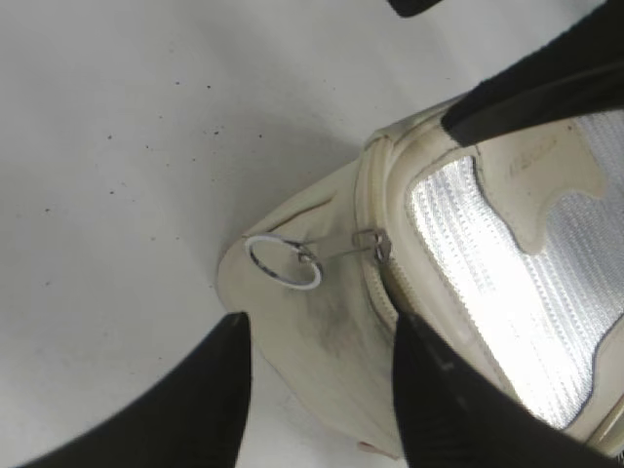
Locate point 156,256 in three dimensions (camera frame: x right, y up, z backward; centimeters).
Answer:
(-8.5, -2.1, -26.4)

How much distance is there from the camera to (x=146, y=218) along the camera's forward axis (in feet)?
0.877

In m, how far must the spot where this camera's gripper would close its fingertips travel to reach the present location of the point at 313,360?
0.111

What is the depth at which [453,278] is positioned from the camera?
17.0cm

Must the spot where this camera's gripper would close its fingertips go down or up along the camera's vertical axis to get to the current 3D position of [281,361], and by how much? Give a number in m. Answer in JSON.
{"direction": "down", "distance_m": 0.042}

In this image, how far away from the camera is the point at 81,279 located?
0.798ft

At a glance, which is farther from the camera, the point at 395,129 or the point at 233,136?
the point at 233,136

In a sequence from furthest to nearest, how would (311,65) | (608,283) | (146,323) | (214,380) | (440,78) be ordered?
1. (440,78)
2. (311,65)
3. (146,323)
4. (608,283)
5. (214,380)

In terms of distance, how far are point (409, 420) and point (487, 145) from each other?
0.397ft

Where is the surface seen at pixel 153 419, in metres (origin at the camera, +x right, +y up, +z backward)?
(-0.024, -0.031, -0.073)

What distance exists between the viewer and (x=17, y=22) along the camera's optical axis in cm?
26.6

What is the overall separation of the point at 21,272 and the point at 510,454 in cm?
23.6

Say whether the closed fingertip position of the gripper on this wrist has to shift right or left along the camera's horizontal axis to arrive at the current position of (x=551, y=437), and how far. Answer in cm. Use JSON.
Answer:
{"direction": "right", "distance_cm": 3.1}

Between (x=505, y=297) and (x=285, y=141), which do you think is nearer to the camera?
(x=505, y=297)

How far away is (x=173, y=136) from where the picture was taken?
29.0 cm

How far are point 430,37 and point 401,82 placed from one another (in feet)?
0.227

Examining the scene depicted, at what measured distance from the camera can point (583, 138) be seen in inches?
8.90

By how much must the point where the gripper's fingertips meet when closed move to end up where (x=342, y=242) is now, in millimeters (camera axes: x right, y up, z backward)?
(8, 27, -51)

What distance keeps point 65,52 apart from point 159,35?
0.057 meters

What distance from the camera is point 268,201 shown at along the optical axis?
1.011ft

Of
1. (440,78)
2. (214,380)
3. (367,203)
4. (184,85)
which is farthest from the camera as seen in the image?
(440,78)

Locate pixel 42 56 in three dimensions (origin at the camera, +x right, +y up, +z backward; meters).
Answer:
(-0.149, 0.089, -0.267)

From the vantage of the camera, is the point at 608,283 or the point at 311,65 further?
the point at 311,65

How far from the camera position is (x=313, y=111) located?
0.346 meters

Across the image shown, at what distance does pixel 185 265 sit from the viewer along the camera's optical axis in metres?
0.270

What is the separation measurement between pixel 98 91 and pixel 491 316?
239mm

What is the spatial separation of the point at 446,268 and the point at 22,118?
0.226 meters
